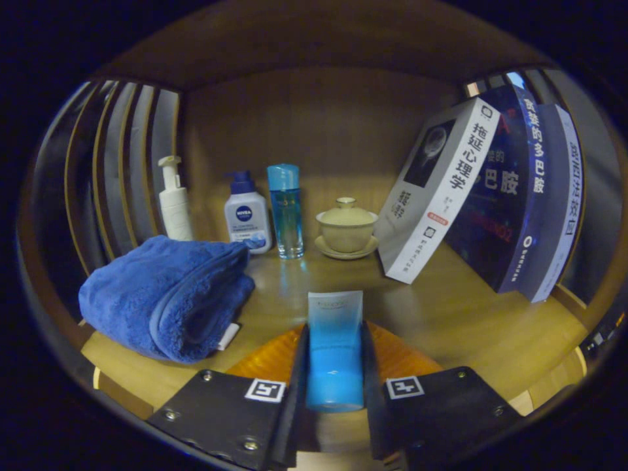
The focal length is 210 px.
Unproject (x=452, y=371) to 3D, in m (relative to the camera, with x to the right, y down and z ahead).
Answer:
(0.054, 0.063, 0.055)

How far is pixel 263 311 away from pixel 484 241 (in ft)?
0.86

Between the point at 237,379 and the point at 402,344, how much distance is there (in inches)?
3.49

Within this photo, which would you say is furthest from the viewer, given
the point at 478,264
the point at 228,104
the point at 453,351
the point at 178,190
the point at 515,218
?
the point at 228,104

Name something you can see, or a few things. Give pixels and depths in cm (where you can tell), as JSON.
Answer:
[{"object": "tall clear blue bottle", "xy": [286, 210]}, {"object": "white pump bottle", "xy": [174, 200], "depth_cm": 24.9}, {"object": "folded blue towel", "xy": [168, 298], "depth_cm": 10.5}, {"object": "blue tube", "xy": [335, 347], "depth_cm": 10.6}, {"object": "blue pump", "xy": [248, 216], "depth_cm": 28.4}, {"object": "saucer", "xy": [347, 256], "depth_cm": 25.7}]

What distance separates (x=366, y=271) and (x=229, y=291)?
0.15 meters

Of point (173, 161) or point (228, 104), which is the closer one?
point (173, 161)

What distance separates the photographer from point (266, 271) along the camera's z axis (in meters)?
0.25

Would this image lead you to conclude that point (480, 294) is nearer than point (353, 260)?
Yes

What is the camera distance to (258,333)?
0.15 m

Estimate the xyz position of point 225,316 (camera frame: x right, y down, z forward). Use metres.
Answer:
(-0.073, 0.073, 0.151)

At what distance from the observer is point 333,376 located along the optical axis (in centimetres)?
8.1

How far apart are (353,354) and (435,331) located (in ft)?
0.27

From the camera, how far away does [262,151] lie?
0.32 meters

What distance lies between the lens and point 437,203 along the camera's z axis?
0.557 ft

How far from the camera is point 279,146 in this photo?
31.2cm

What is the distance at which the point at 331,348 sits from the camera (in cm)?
10.6

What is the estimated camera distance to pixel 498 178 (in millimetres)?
162
